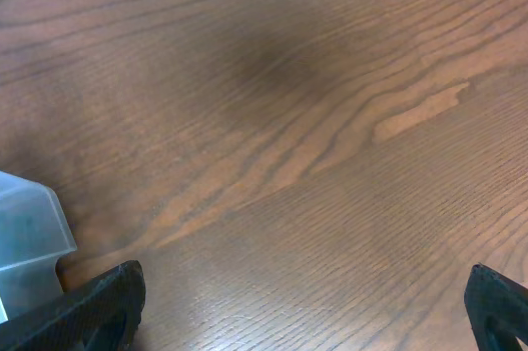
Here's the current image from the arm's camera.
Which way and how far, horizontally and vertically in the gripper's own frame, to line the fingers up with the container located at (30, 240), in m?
left: 0.202 m and down: 0.074 m
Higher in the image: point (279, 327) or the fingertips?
the fingertips
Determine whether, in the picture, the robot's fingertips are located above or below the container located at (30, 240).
below
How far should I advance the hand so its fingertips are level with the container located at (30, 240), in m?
roughly 0.120 m
